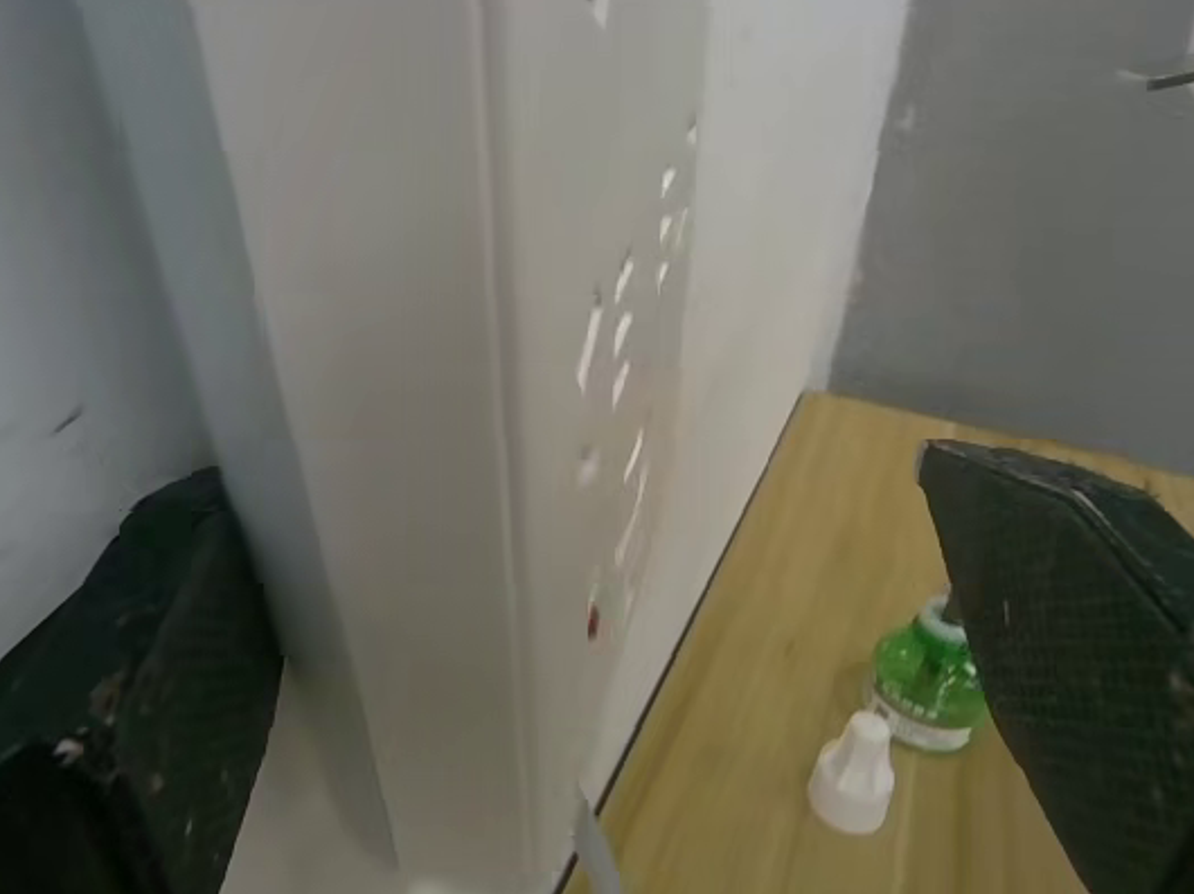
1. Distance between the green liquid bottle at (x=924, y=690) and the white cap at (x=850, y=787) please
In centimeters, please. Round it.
around 5 cm
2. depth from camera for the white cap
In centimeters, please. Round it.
around 30 cm
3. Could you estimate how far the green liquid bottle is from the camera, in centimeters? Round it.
around 33 cm
